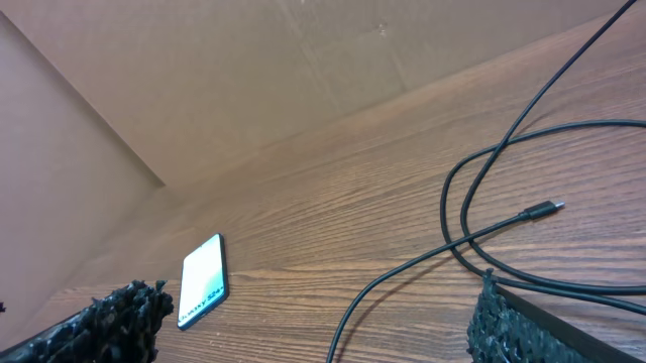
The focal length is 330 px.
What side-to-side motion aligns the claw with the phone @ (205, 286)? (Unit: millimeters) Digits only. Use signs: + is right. -155
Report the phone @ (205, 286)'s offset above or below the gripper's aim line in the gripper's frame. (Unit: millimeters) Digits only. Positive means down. 241
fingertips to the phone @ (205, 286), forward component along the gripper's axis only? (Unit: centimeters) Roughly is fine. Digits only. 27
